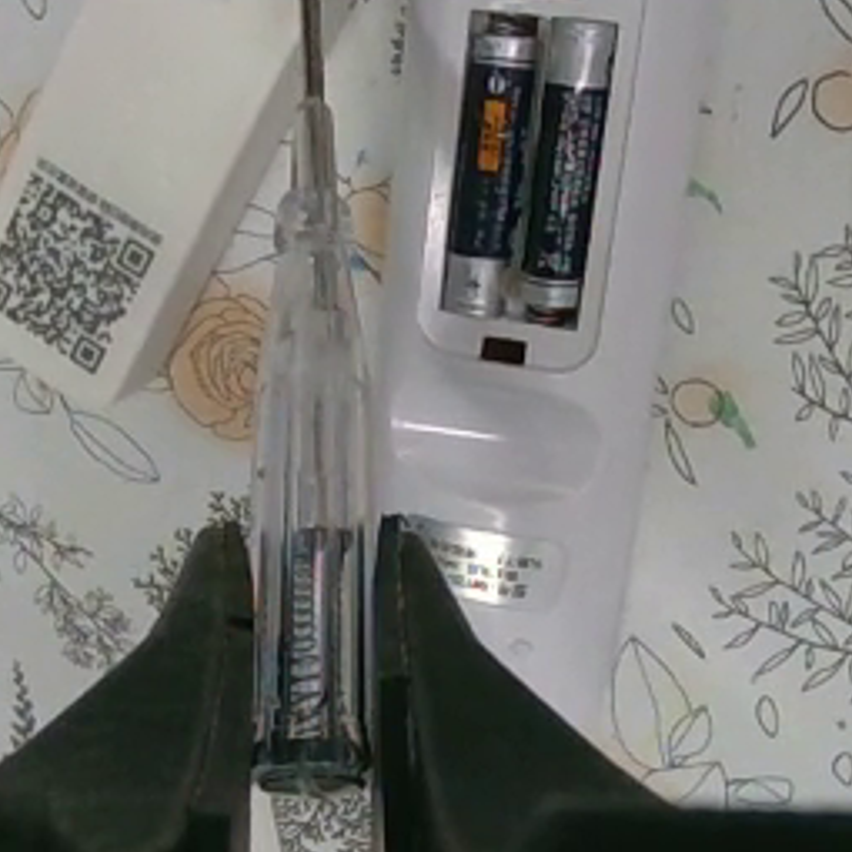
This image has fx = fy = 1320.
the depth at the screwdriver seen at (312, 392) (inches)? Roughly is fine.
5 in

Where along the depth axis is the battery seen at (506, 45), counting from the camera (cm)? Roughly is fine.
19 cm

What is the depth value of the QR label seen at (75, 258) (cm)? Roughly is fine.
22 cm

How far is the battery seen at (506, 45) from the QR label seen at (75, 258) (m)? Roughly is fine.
0.08 m

